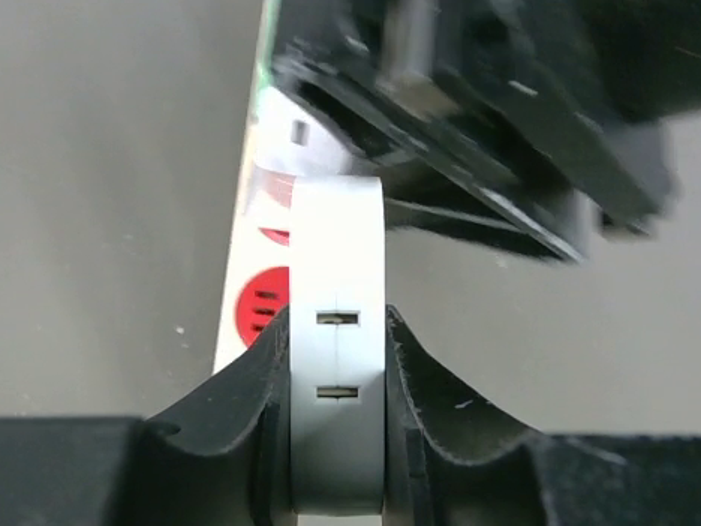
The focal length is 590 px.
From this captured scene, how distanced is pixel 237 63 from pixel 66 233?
0.357ft

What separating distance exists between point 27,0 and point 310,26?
0.24 metres

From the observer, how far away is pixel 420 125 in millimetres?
93

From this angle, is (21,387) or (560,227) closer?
(560,227)

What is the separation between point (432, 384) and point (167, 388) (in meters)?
0.17

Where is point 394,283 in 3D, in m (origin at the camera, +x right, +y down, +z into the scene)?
(0.020, 0.009, 0.265)

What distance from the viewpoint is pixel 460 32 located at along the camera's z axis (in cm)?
7.6

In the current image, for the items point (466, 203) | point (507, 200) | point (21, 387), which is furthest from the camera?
point (21, 387)

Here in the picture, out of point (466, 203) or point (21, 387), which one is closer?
point (466, 203)

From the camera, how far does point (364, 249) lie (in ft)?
0.34

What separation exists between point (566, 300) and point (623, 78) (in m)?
0.20

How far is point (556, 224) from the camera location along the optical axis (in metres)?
0.14

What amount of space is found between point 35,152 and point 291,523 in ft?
0.69

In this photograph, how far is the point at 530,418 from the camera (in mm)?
264

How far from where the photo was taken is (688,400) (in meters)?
0.28

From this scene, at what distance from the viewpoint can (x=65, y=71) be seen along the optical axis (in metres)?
0.25

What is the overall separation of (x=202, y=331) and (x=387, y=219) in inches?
3.96

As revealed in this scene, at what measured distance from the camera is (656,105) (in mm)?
100

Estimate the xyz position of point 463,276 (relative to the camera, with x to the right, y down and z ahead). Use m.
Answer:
(0.052, 0.006, 0.272)

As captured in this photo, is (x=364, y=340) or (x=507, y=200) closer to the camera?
(x=364, y=340)

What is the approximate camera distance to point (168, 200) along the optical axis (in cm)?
25.2

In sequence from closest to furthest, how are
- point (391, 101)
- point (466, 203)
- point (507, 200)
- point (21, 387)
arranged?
1. point (391, 101)
2. point (507, 200)
3. point (466, 203)
4. point (21, 387)

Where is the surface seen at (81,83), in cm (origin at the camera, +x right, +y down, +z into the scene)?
(-12.0, -8.0, 25.4)
